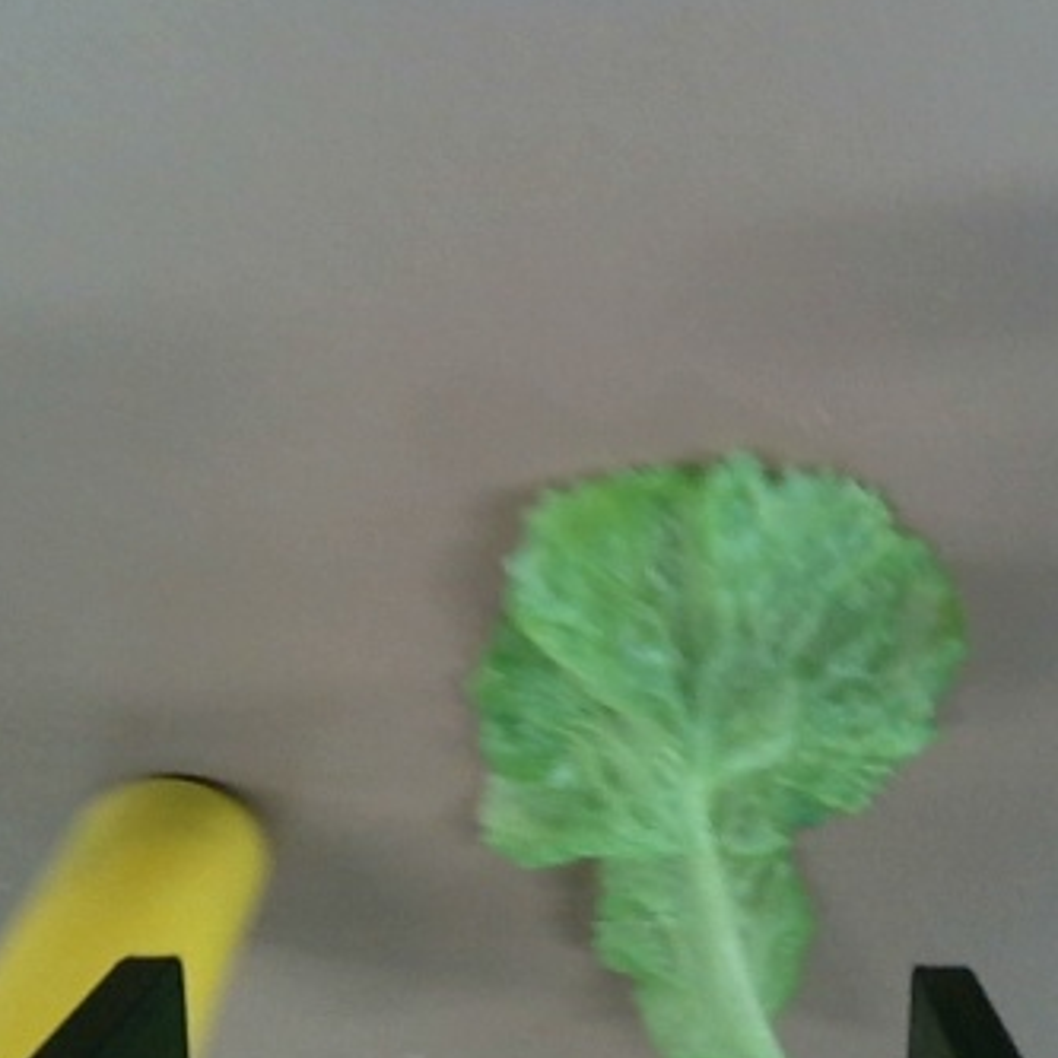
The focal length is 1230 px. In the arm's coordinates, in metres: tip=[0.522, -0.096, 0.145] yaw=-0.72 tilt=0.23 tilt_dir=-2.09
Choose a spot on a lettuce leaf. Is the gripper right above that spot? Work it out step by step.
Lettuce leaf: at (729, 649)
Spot straight below the gripper: (561, 636)
Offset right in the image ~ 0.038 m
Offset up in the image ~ -0.007 m
Image right, in the arm's axes = (cos(yaw), sin(yaw)) = (cos(-0.72), sin(-0.72)) = (0.752, -0.659)
Image up, in the arm's axes = (-sin(yaw), cos(yaw)) = (0.659, 0.752)
Move = offset right * image right + offset up * image up = 0.038 * (0.752, -0.659) + (-0.007) * (0.659, 0.752) = (0.024, -0.030) m
Target = tip + move = (0.522, -0.096) + (0.024, -0.030) = (0.546, -0.126) m
Length of the move = sqrt(0.024**2 + (-0.030)**2) = 0.038 m
Lined up (within 0.02 m)? 0.038 >= 0.02, so no
